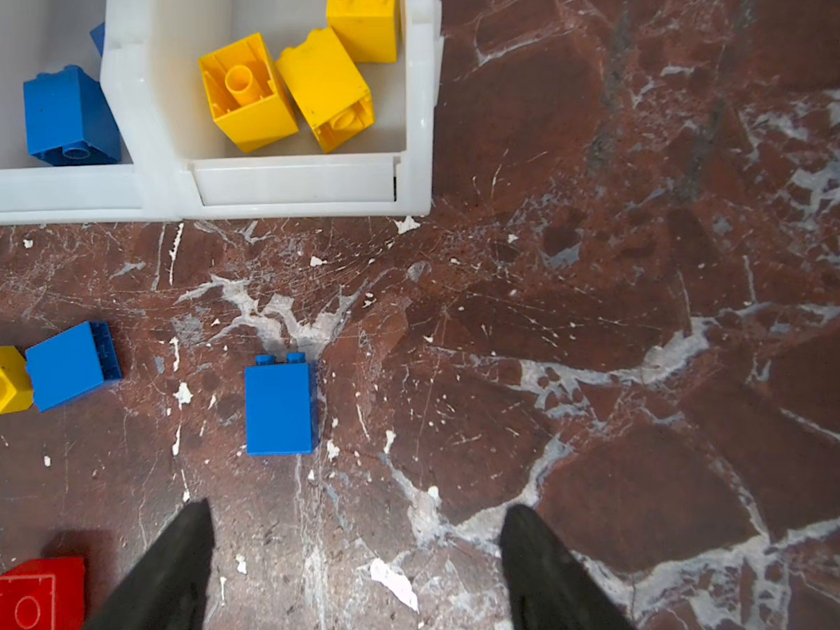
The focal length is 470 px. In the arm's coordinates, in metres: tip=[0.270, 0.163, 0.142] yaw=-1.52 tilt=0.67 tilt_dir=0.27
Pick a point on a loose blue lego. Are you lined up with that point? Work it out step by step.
Loose blue lego: at (278, 407)
Going straight down, the gripper lands at: (403, 422)
Gap right in the picture ≈ -0.057 m
Gap up in the picture ≈ 0.007 m
Picture right, in the arm's axes = (cos(yaw), sin(yaw)) = (cos(-1.52), sin(-1.52)) = (0.051, -0.999)
Picture up, in the arm's axes = (-sin(yaw), cos(yaw)) = (0.999, 0.051)
Move = gap right · picture right + gap up · picture up = -0.057 · (0.051, -0.999) + 0.007 · (0.999, 0.051) = (0.004, 0.057) m
Goal = tip + move = (0.270, 0.163) + (0.004, 0.057) = (0.274, 0.220) m
Length of the move = √(0.004² + 0.057²) = 0.057 m
Lined up (within 0.02 m)? 0.057 ≥ 0.02, so no
